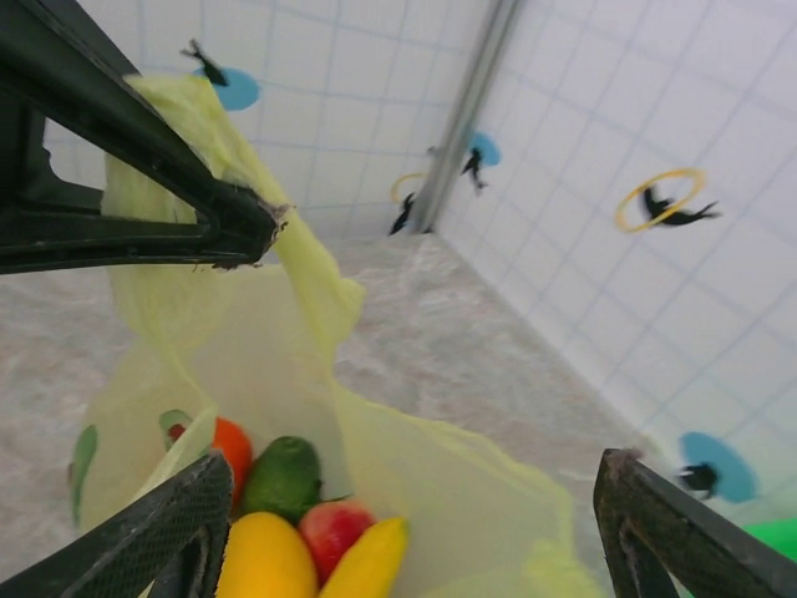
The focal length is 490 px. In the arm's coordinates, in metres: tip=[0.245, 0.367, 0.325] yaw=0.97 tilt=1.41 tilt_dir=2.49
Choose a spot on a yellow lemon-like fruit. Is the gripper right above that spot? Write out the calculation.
Yellow lemon-like fruit: at (267, 555)
Spot straight below the gripper: below the picture
Offset right in the picture ≈ -0.022 m
Offset up in the picture ≈ 0.089 m
Picture right, in the arm's axes = (cos(yaw), sin(yaw)) = (cos(0.97), sin(0.97)) = (0.565, 0.825)
Picture up, in the arm's axes = (-sin(yaw), cos(yaw)) = (-0.825, 0.565)
Move = offset right * picture right + offset up * picture up = -0.022 * (0.565, 0.825) + 0.089 * (-0.825, 0.565) = (-0.086, 0.032) m
Goal = tip + move = (0.245, 0.367) + (-0.086, 0.032) = (0.159, 0.399) m
Length of the move = sqrt((-0.086)^2 + 0.032^2) = 0.092 m
Lined up (within 0.02 m)? 0.092 >= 0.02, so no
